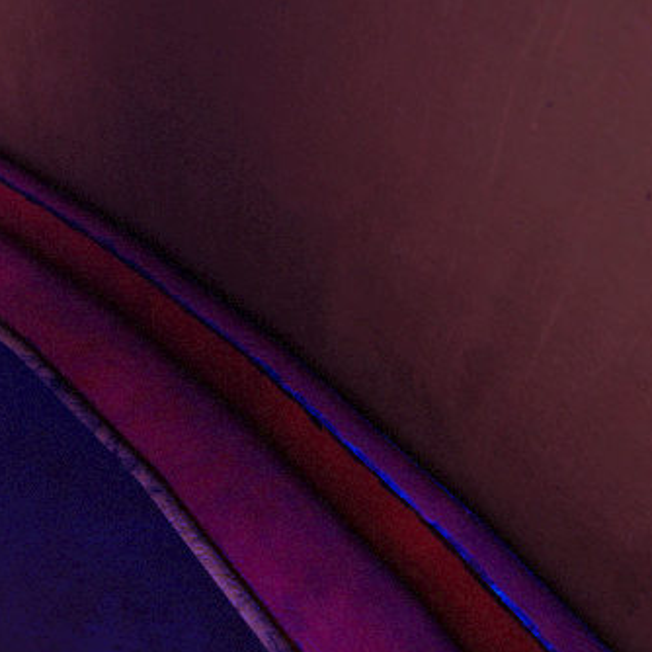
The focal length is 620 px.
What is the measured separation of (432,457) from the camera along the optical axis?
24.7 ft

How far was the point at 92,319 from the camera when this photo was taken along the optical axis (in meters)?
11.3

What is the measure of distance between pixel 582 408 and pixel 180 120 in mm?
6741

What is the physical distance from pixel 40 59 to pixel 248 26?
17.0 ft

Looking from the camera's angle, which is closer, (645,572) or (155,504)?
(645,572)

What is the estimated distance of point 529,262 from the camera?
19.1 ft

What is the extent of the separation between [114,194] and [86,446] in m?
4.59

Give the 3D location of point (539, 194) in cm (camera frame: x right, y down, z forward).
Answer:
(186, -110, 558)

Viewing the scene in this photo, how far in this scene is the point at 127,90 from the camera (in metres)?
9.91

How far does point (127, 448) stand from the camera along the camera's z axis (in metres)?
9.10

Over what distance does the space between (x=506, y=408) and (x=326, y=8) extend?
4.56 metres

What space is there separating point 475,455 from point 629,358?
2.27 metres

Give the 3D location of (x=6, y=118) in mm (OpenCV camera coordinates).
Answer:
(-6102, -3885, 12398)

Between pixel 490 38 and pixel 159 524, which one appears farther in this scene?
pixel 159 524

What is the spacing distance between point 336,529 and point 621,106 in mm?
5942

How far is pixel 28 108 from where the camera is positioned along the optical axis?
11.8m

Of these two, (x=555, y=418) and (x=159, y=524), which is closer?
(x=555, y=418)

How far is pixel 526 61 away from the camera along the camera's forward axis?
17.6 feet

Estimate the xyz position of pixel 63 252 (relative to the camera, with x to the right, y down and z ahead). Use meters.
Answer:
(-4.94, -1.30, 11.95)

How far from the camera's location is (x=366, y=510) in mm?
7923

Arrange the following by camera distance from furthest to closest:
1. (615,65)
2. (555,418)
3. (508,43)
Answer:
(555,418) → (508,43) → (615,65)

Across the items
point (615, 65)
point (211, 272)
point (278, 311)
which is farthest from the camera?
point (211, 272)

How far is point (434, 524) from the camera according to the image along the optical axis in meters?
7.04
